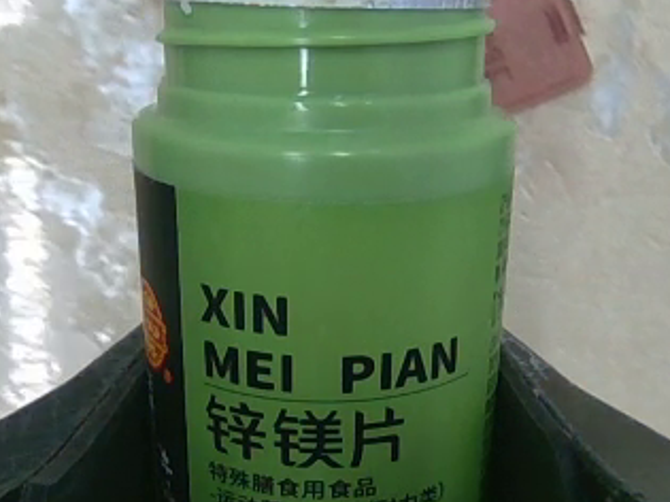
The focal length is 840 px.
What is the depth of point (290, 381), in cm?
9.3
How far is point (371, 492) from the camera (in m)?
0.10
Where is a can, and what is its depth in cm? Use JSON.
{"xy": [326, 147], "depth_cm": 8.6}
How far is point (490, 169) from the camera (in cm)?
9.5
